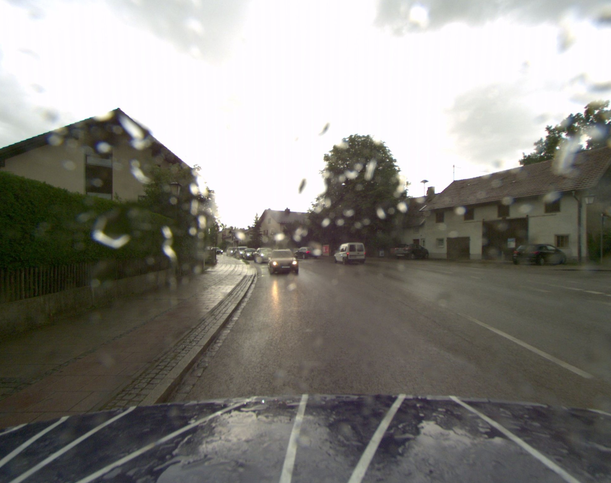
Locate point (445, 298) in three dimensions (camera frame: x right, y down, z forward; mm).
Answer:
(4262, 1752, 8711)

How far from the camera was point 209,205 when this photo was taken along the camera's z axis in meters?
15.2

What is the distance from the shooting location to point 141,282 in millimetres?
9220

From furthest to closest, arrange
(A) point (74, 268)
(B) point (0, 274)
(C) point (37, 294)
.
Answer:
(A) point (74, 268)
(C) point (37, 294)
(B) point (0, 274)

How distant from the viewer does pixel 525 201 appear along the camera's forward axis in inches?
927

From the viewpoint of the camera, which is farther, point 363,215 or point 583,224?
point 363,215

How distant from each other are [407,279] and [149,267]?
34.8ft

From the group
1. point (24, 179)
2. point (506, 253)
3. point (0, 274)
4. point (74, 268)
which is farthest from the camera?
point (506, 253)

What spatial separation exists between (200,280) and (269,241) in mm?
46560

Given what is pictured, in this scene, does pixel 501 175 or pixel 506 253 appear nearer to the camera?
pixel 506 253

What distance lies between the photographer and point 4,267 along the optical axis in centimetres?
461

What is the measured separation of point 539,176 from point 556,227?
5.71 meters

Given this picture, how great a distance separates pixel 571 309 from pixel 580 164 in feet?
77.9

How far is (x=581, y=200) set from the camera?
690 inches

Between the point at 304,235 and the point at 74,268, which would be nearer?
the point at 74,268

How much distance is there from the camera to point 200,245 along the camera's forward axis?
1740 centimetres

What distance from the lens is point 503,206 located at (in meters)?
25.0

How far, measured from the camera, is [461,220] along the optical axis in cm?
2830

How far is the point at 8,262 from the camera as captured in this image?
15.3 feet

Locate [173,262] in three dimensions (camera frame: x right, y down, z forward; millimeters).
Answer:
(-5650, 913, 12259)

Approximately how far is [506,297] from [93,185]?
92.9ft

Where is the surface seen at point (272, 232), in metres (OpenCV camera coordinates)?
(-7.89, -2.22, 69.40)

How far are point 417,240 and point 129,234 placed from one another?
101 feet
